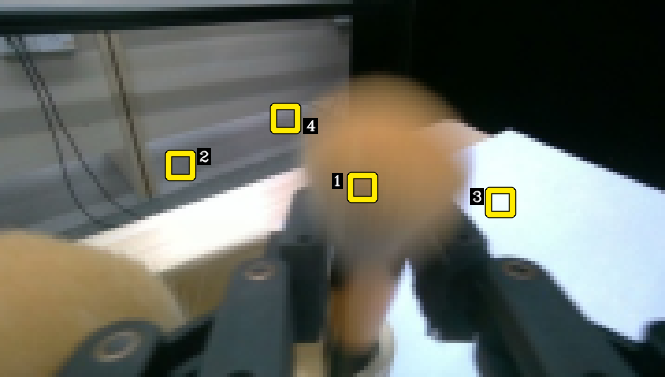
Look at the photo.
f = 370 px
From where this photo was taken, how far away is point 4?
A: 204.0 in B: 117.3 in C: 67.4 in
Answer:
C
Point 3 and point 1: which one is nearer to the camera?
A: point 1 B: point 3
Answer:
A
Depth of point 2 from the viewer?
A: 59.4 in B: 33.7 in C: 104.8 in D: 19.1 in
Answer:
A
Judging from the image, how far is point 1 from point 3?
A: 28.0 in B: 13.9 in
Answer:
B
